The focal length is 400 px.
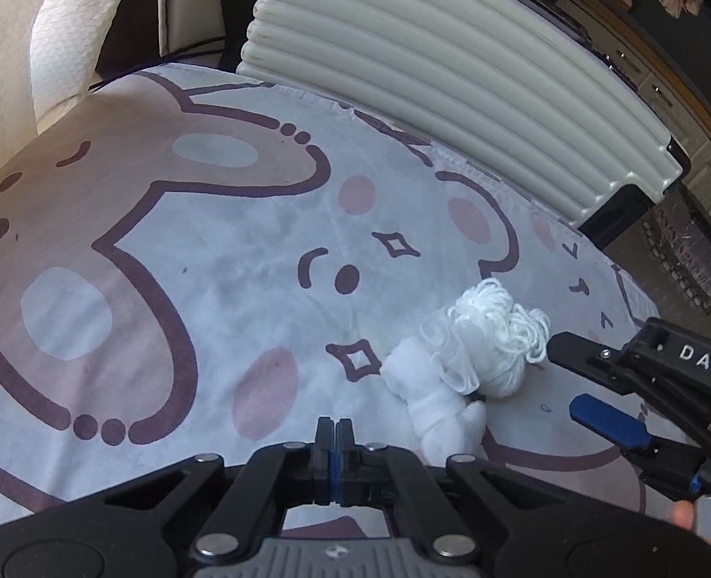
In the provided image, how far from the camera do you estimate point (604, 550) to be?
0.158 feet

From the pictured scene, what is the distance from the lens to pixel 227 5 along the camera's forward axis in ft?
1.083

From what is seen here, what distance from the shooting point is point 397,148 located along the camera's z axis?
0.351m

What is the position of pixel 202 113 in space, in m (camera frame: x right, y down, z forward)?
(-0.126, -0.152, 0.300)

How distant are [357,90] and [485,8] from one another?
0.150 m

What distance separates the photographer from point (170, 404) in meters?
0.169

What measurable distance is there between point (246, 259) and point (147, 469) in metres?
0.131

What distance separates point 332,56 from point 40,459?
0.381m

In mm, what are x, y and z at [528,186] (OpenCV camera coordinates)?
(190, -116, 405)

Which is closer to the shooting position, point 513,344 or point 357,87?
point 513,344

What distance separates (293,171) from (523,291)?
0.210m

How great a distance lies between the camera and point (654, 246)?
1117 millimetres

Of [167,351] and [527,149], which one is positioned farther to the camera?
[527,149]

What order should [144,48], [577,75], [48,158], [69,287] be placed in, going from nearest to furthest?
[69,287] → [48,158] → [577,75] → [144,48]

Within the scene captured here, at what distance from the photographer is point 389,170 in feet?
1.094

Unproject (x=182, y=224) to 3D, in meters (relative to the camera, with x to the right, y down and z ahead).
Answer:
(-0.106, -0.042, 0.230)

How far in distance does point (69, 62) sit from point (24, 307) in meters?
0.225

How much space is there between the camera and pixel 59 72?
23.5cm

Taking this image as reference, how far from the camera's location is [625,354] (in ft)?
0.450

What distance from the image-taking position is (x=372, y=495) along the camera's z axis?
9.2 cm

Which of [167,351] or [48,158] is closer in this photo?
[167,351]

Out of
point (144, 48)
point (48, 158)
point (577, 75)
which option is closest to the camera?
point (48, 158)

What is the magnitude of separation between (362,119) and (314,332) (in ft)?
0.773
